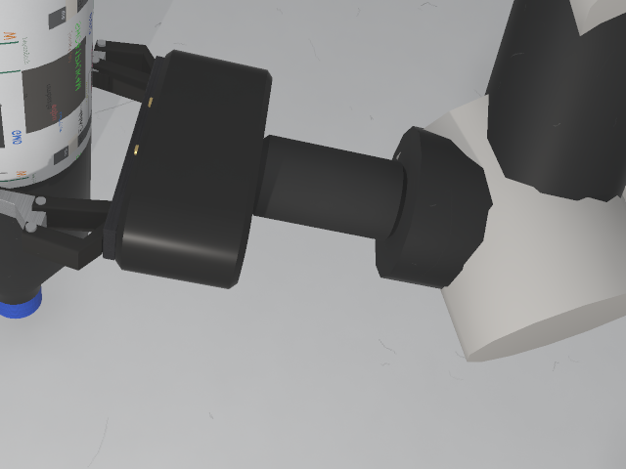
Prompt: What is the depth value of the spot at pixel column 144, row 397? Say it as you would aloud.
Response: Fifty-one centimetres

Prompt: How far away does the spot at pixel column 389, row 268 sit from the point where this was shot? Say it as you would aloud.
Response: Forty centimetres

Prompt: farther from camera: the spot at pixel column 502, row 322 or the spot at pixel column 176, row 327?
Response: The spot at pixel column 176, row 327

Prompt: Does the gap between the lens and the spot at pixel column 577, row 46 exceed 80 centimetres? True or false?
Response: False

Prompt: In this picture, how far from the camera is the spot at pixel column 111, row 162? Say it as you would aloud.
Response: Fifty-six centimetres

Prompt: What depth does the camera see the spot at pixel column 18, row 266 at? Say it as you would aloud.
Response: Forty-one centimetres

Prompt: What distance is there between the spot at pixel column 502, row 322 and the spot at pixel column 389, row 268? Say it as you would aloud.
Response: Six centimetres

